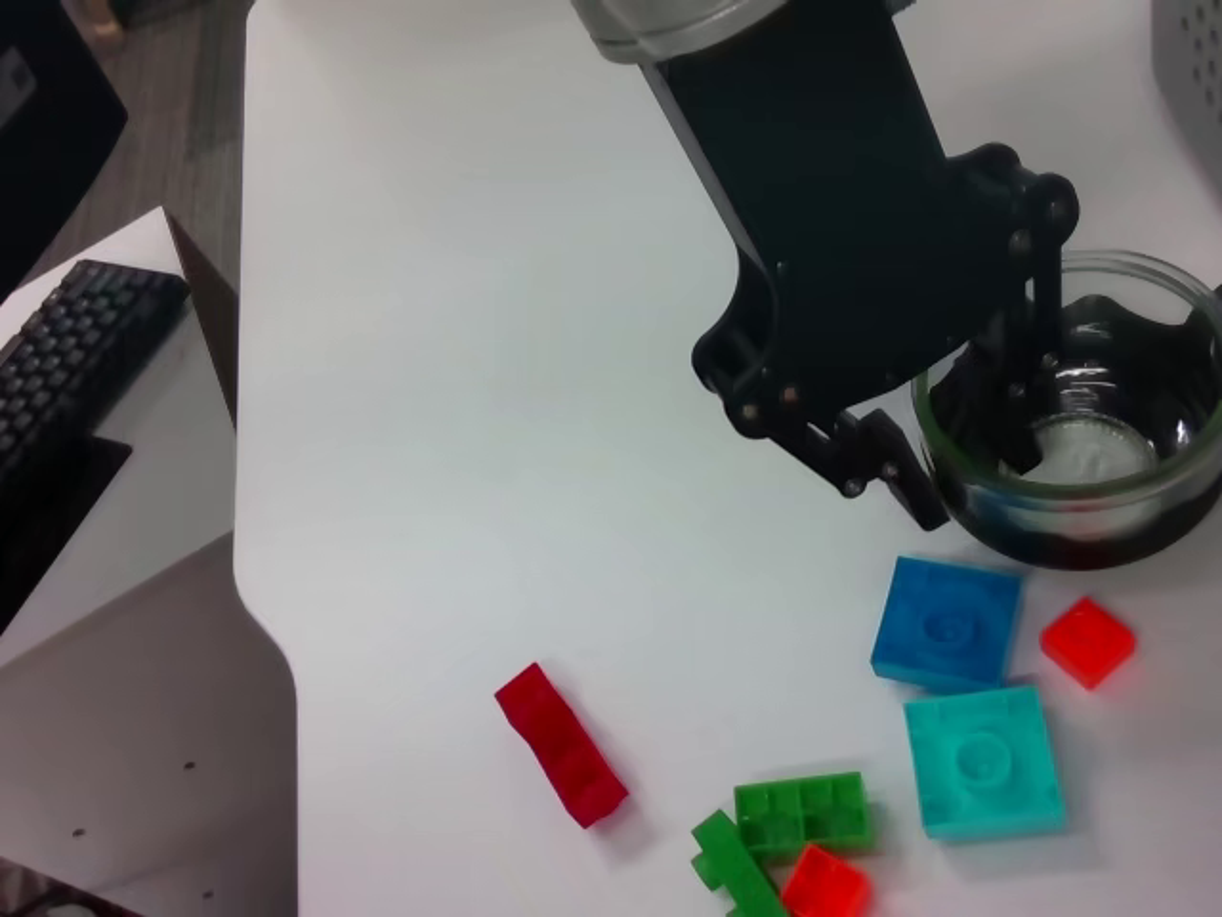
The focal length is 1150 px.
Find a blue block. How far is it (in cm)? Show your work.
Position in the image: (982, 749)
Endpoints: (973, 693), (997, 835)
Size in pixels = √((997 - 973)² + (835 - 693)²) = 144 px
Actual size ≈ 3.3 cm
Distance = focal length × actual size / size in pixels = 1150 × 3.3 / 144 = 26.4 cm
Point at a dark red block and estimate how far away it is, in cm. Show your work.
Position in the image: (587, 784)
Endpoints: (539, 760), (583, 729)
Size in pixels = √((583 - 539)² + (760 - 729)²) = 54 px
Actual size ≈ 1.4 cm
Distance = focal length × actual size / size in pixels = 1150 × 1.4 / 54 = 29.8 cm
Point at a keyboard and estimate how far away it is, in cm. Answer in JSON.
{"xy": [73, 358], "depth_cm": 82.3}
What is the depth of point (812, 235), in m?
0.217
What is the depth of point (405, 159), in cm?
50.6
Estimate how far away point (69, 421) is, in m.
0.797
